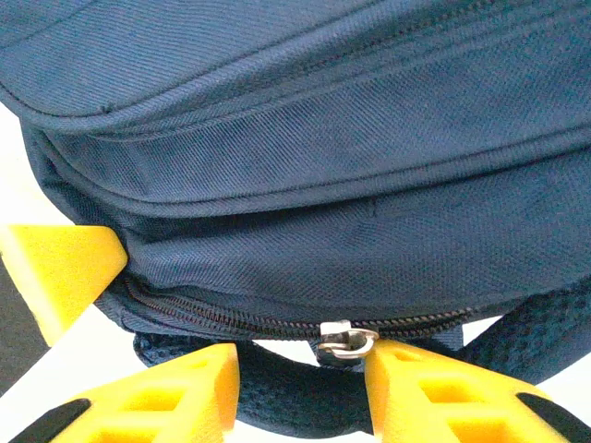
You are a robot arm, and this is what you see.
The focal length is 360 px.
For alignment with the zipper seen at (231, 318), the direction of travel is left.
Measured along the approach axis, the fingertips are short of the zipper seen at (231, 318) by 1.0 centimetres.
